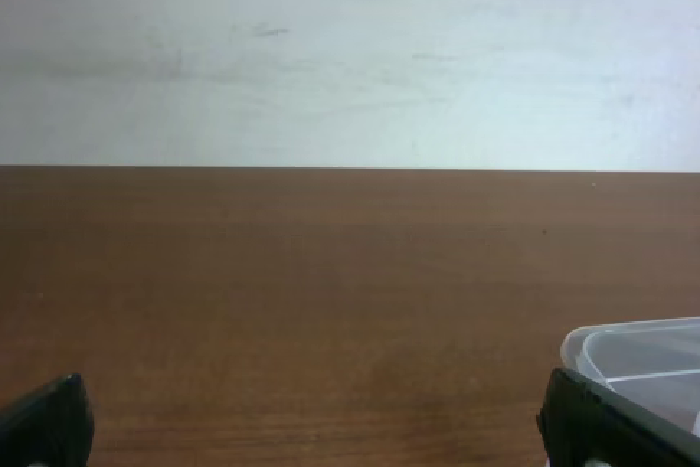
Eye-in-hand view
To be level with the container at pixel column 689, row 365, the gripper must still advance 112 mm.
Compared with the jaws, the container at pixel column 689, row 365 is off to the right.
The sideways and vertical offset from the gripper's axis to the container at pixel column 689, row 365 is 189 mm to the right and 93 mm down.
